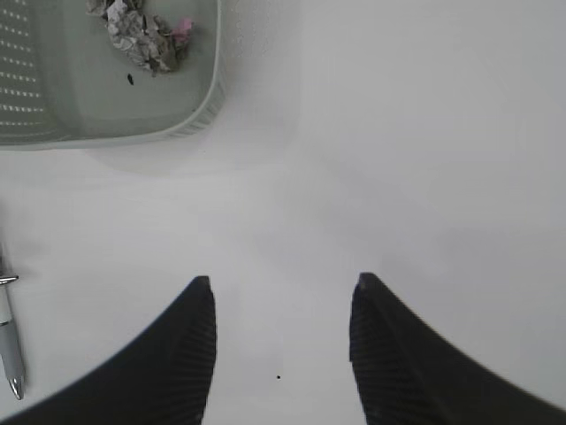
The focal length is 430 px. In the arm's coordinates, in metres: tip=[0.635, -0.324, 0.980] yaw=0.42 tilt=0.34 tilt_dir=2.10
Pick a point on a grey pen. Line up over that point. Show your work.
Grey pen: at (11, 351)
Going straight down, the gripper lands at: (285, 208)
Gap right in the image ~ -0.192 m
Gap up in the image ~ -0.098 m
Image right, in the arm's axes = (cos(yaw), sin(yaw)) = (cos(0.42), sin(0.42)) = (0.913, 0.408)
Image up, in the arm's axes = (-sin(yaw), cos(yaw)) = (-0.408, 0.913)
Move = gap right * image right + gap up * image up = -0.192 * (0.913, 0.408) + (-0.098) * (-0.408, 0.913) = (-0.135, -0.168) m
Target = tip + move = (0.635, -0.324) + (-0.135, -0.168) = (0.500, -0.492) m
Length of the move = sqrt((-0.135)**2 + (-0.168)**2) = 0.216 m
Lined up to begin with (within 0.02 m)? 0.216 >= 0.02, so no
